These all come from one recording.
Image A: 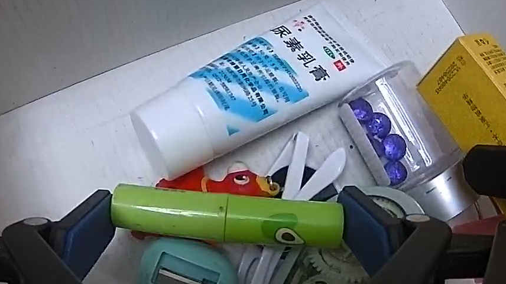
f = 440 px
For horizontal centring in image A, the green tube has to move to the right.
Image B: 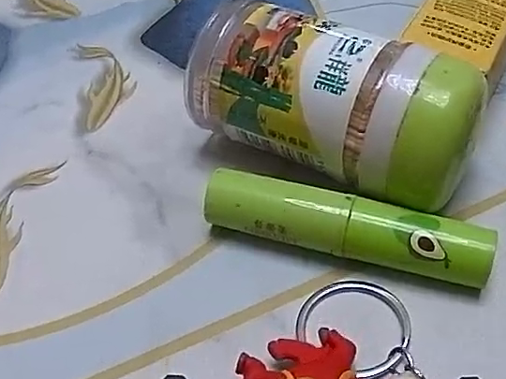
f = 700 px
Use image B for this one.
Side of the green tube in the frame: right.
